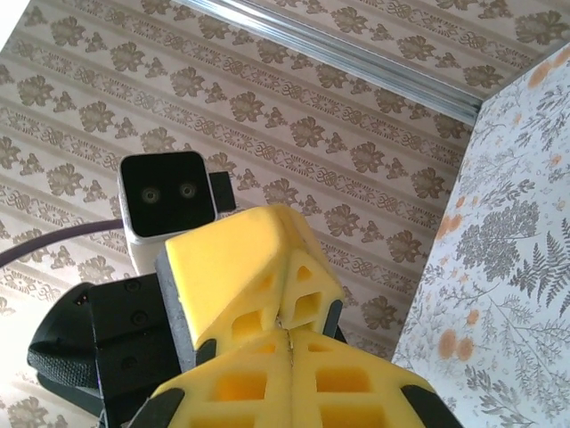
200 mm — is pixel (x=539, y=377) closer than that to the camera? Return a boolean.
false
Using depth, how far is pixel (x=444, y=88) from pixel (x=453, y=278)? [mm]
414 mm
Is pixel (x=453, y=278) located more distant from the camera compared to pixel (x=109, y=392)? Return a boolean.
true
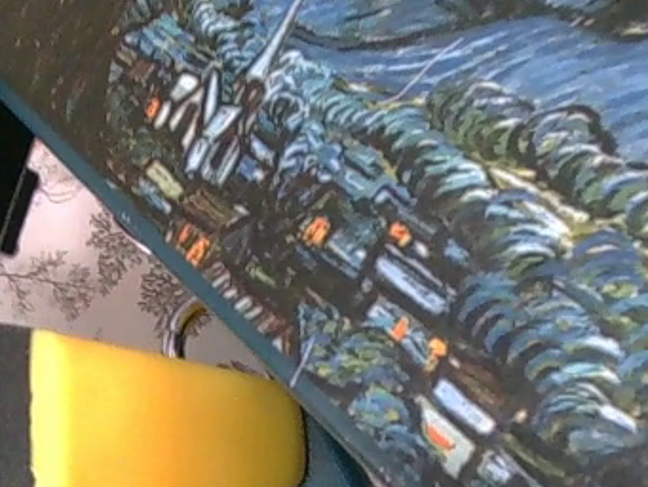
50 mm — is pixel (x=268, y=406) closer than that to the camera? Return a boolean.
false
Using depth, how far is pixel (x=246, y=419) from pixel (x=268, y=406)? [mm]
4 mm
Is pixel (x=25, y=14) located more distant from the camera compared to pixel (x=339, y=305)? Return a boolean.
true
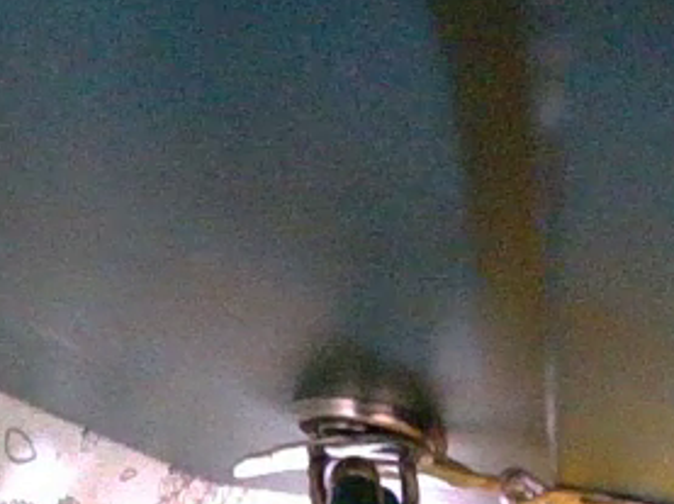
200 mm — is pixel (x=246, y=434) closer than that to the camera? Return a boolean.
true
Using depth, how far is pixel (x=436, y=203) from pixel (x=246, y=434)? [mm]
61 mm
Is pixel (x=436, y=203) located more distant from the camera compared to pixel (x=264, y=339)? Return a boolean.
false
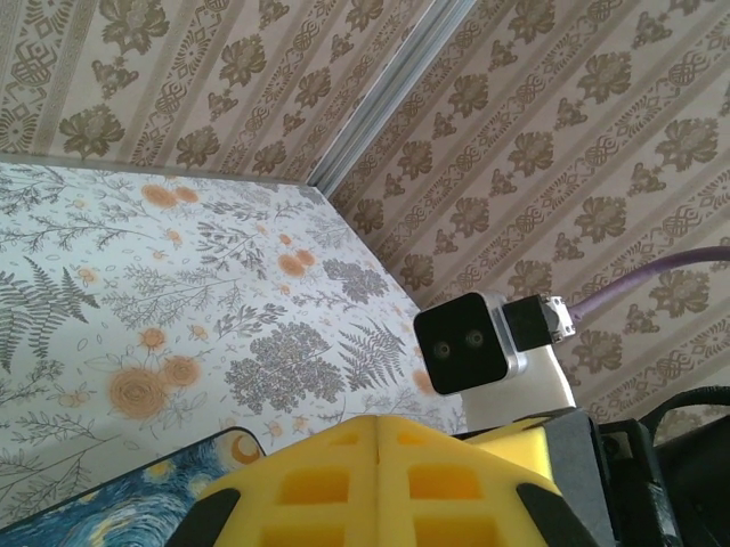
1000 mm — is pixel (x=299, y=413) closer than that to the camera? Return a boolean.
true
Using depth, how far is pixel (x=54, y=212) from pixel (x=619, y=184)? [mm]
680 mm
Is pixel (x=335, y=367) located more distant from the camera compared to pixel (x=635, y=490)? Return a boolean.
true
